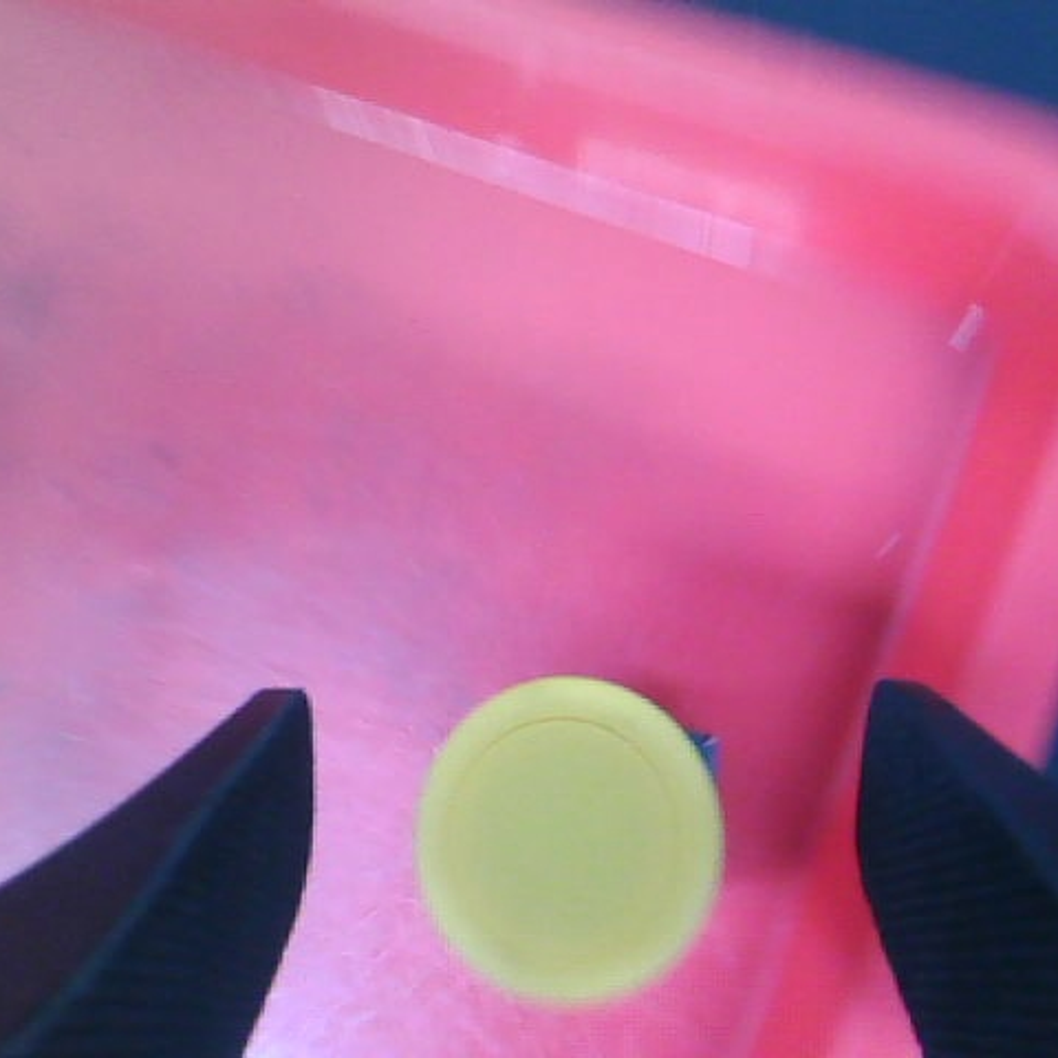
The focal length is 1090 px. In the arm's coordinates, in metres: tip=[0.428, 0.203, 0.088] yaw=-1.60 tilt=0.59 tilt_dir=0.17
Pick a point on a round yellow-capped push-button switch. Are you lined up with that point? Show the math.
Round yellow-capped push-button switch: pixel (571, 843)
Going straight down, the gripper lands at: (605, 758)
Gap right in the image ≈ -0.005 m
Gap up in the image ≈ -0.010 m
Image right, in the arm's axes = (cos(yaw), sin(yaw)) = (cos(-1.60), sin(-1.60)) = (-0.029, -1.000)
Image up, in the arm's axes = (-sin(yaw), cos(yaw)) = (1.000, -0.029)
Move = gap right × image right + gap up × image up = -0.005 × (-0.029, -1.000) + (-0.010) × (1.000, -0.029) = (-0.010, 0.005) m
New position = tip + move = (0.428, 0.203) + (-0.010, 0.005) = (0.418, 0.208) m
Length of the move = √((-0.010)² + 0.005²) = 0.011 m
Lined up (within 0.02 m)? 0.011 < 0.02, so yes
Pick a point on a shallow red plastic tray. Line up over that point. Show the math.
Shallow red plastic tray: pixel (400, 362)
Going straight down, the gripper lands at: (605, 758)
Gap right in the image ≈ -0.054 m
Gap up in the image ≈ 0.082 m
Image right, in the arm's axes = (cos(yaw), sin(yaw)) = (cos(-1.60), sin(-1.60)) = (-0.029, -1.000)
Image up, in the arm's axes = (-sin(yaw), cos(yaw)) = (1.000, -0.029)
Move = gap right × image right + gap up × image up = -0.054 × (-0.029, -1.000) + 0.082 × (1.000, -0.029) = (0.084, 0.052) m
New position = tip + move = (0.428, 0.203) + (0.084, 0.052) = (0.512, 0.255) m
Length of the move = √(0.084² + 0.052²) = 0.099 m
Lined up before the move (within 0.02 m)? 0.099 ≥ 0.02, so no
